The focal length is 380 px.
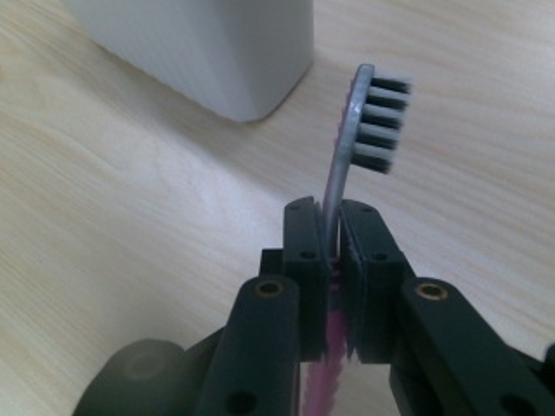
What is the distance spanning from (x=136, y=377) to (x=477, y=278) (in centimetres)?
15.9

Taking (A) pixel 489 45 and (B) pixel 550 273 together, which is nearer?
(B) pixel 550 273

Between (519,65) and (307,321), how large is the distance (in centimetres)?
20.2

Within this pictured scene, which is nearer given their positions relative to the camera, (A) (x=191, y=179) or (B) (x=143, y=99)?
(A) (x=191, y=179)

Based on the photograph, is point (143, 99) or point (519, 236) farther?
point (143, 99)

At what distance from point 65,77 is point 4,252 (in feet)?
0.368

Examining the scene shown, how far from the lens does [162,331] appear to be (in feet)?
0.586

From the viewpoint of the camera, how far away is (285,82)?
0.644ft

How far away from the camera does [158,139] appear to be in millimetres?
215

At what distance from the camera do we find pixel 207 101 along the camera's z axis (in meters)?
0.201

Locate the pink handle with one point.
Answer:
(328, 382)

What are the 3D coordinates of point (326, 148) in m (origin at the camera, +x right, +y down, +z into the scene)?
(0.026, -0.032, 0.199)

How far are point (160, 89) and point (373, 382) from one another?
7.67 inches

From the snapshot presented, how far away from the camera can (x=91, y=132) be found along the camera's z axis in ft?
0.733

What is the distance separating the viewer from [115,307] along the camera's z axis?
186 mm

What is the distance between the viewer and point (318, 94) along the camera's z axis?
0.210 metres

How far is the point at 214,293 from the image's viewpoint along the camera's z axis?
181mm

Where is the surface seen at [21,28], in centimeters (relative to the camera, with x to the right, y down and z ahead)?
(-17.2, -12.1, 26.1)
